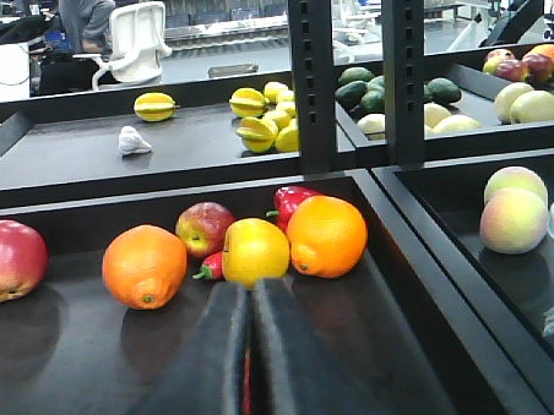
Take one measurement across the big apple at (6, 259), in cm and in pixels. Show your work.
True size ~ 9.5 cm
Edges: (6, 219), (6, 300)
Apparent size = 300 - 219 = 81 px
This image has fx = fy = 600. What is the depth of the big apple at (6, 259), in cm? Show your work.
Depth = focal length * true size / apparent size = 600 * 9.5 / 81 = 70.4 cm
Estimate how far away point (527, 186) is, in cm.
75.7
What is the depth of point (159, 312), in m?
0.677
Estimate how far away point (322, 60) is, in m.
0.809
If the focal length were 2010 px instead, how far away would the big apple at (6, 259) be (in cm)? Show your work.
Depth = focal length * true size / apparent size = 2010 * 9.5 / 81 = 235.7 cm
